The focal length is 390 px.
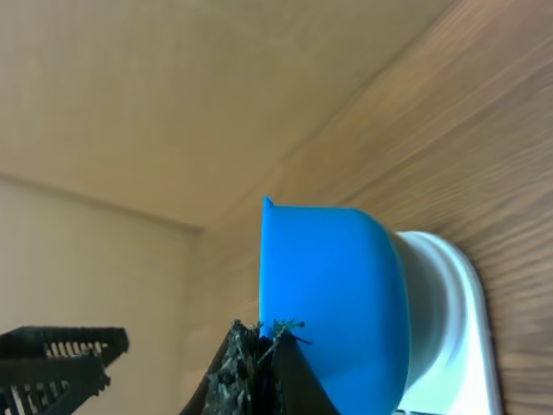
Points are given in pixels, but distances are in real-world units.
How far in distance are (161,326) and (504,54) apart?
3.101 feet

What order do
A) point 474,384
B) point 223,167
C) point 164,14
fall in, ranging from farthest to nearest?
1. point 223,167
2. point 164,14
3. point 474,384

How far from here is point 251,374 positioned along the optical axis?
0.07m

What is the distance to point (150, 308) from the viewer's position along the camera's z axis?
1010 mm

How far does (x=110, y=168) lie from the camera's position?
82.6 cm

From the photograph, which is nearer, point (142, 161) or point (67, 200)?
point (142, 161)

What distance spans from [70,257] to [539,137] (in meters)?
0.98

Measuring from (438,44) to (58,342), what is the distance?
474 millimetres

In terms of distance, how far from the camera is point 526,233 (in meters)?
0.30

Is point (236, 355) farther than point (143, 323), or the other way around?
point (143, 323)

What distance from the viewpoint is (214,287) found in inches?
35.92

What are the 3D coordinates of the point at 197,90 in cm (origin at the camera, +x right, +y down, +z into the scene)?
(-12.3, -18.1, 59.8)

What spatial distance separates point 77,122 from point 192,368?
1.931ft

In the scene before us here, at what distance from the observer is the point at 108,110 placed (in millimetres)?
657

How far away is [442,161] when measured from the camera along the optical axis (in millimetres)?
399

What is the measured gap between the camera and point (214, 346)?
81.9 cm

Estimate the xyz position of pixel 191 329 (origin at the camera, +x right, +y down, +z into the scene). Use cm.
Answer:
(-21.6, 30.9, 98.4)

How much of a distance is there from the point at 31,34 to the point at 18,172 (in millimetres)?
466

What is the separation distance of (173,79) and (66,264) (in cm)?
61.3

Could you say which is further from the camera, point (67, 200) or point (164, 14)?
point (67, 200)

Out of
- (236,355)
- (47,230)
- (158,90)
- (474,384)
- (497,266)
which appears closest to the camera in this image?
(236,355)

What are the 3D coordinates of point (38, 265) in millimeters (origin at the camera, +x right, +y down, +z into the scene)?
(-570, 140, 919)

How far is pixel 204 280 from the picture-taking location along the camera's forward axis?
3.252 feet
